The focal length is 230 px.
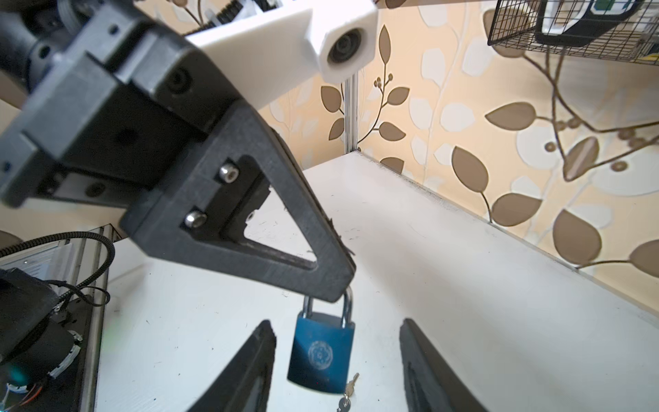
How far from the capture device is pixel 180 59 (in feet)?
0.21

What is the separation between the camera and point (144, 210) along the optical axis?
0.283 feet

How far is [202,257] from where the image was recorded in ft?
0.29

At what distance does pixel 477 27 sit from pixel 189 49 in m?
0.56

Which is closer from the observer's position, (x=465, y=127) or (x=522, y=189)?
(x=522, y=189)

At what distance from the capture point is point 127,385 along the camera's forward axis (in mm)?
308

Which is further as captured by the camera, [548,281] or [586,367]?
[548,281]

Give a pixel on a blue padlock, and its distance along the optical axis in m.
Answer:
[321,353], 0.090 m

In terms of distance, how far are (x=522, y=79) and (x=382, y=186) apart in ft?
1.17

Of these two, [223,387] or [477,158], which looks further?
[477,158]

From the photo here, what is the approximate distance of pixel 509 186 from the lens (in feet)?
1.63

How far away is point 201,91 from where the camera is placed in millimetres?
75

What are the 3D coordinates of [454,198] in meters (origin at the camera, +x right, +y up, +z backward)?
(0.308, 0.005, -0.610)

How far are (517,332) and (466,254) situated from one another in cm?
14.3

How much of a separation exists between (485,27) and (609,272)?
0.47m

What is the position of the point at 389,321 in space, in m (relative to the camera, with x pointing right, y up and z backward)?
(0.081, -0.178, -0.361)

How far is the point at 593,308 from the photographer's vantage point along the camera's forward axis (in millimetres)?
368

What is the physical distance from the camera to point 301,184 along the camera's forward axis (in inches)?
3.69
